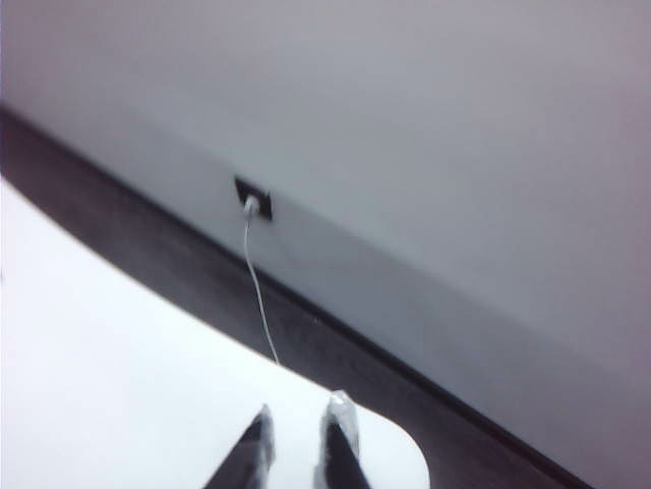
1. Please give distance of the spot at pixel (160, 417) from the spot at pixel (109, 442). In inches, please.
1.7 in.
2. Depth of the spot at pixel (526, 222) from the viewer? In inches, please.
22.8 in.
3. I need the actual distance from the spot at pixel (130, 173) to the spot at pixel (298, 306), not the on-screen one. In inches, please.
23.7 in.
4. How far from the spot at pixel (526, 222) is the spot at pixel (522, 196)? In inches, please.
1.6 in.
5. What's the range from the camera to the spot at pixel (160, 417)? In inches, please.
15.4 in.
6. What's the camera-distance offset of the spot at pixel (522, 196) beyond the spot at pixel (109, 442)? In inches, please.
7.0 in.
